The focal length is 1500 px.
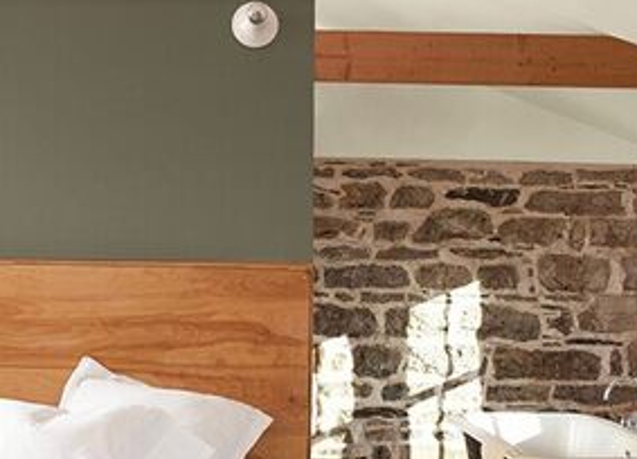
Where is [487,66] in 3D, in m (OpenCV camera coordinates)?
(0.86, -0.84, 7.73)

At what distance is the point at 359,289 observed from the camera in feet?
31.8

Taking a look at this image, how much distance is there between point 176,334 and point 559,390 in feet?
17.6

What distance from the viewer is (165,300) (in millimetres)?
4679

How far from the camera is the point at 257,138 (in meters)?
4.76

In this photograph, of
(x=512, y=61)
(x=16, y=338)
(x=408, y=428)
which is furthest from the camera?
(x=408, y=428)

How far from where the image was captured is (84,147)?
15.6 feet

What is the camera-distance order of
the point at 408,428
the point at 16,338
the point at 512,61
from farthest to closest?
the point at 408,428 > the point at 512,61 > the point at 16,338

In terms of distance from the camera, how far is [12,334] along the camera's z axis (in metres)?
4.67

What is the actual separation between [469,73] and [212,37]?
319cm

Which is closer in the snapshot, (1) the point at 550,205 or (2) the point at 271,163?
(2) the point at 271,163

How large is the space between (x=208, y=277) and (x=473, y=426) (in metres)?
3.55

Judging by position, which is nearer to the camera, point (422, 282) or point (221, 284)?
point (221, 284)

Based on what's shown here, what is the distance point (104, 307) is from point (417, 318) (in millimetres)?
5198

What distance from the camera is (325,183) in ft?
32.0

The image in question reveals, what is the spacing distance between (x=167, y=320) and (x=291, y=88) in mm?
829

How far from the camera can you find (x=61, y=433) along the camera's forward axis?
3995mm

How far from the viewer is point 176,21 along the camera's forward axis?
4.78 metres

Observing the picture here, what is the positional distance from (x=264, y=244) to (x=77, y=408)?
2.69 ft

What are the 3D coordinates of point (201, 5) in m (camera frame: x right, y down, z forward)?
(-0.37, -0.72, 4.78)

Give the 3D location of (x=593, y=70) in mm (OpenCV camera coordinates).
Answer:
(1366, -792, 7547)

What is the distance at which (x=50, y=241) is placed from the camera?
15.6ft
